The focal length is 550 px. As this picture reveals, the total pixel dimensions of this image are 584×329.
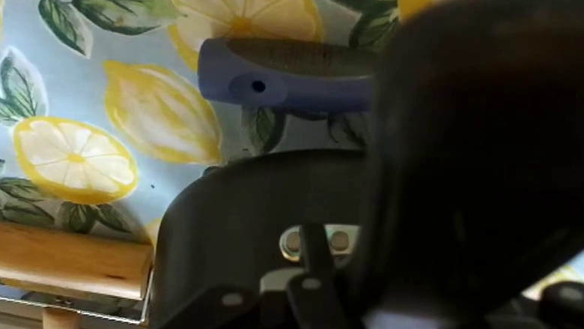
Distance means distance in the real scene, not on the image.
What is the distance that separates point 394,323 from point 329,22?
0.618 ft

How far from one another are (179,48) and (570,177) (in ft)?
0.791

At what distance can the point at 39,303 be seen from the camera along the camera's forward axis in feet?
1.262

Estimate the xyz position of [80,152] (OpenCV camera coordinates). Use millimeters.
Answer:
(-131, -7, 336)

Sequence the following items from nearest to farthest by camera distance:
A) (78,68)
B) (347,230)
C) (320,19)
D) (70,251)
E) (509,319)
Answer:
1. (509,319)
2. (347,230)
3. (320,19)
4. (78,68)
5. (70,251)

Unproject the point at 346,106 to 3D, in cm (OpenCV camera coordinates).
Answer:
(2.6, -2.8, 26.9)

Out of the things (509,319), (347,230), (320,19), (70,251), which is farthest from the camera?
(70,251)

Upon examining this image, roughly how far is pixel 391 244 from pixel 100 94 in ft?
0.832

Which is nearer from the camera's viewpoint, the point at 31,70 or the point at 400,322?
the point at 400,322

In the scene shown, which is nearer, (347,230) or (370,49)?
(347,230)

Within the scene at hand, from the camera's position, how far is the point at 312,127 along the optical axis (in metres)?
0.314

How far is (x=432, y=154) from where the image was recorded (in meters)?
0.072

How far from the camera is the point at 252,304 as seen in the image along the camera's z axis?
0.116m

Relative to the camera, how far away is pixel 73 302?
39.1 cm

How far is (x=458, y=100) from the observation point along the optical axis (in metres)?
0.066

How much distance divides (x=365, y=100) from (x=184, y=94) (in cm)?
10.2

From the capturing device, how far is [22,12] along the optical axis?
276 mm

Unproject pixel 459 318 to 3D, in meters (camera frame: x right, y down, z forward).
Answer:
(0.032, 0.029, 0.105)

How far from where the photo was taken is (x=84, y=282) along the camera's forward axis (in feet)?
1.208

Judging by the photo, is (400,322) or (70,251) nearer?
(400,322)

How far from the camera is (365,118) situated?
308 millimetres

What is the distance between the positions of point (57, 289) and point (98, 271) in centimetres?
4.7

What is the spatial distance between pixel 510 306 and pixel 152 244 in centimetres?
31.6
